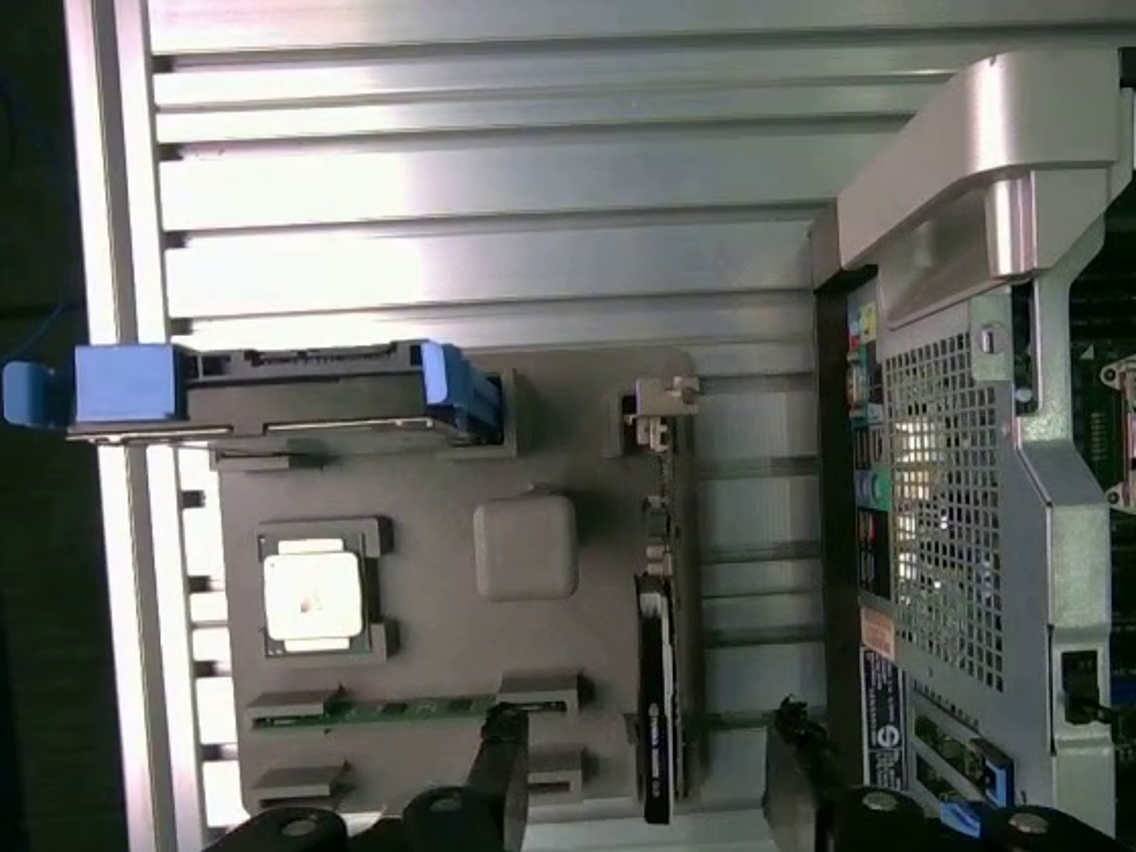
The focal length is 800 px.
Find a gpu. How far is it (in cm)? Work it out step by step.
Position in the image: (659, 676)
Edge pixels: (654, 574), (656, 822)
Size in the image = sqrt((656 - 654)**2 + (822 - 574)**2) = 248 px
Actual size ~ 9.4 cm
Distance = focal length * actual size / size in the image = 800 * 9.4 / 248 = 30.3 cm
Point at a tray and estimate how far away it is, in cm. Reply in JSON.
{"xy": [576, 462], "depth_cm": 36.8}
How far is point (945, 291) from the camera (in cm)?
26.4
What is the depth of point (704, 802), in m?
0.381
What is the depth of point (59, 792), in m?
1.203
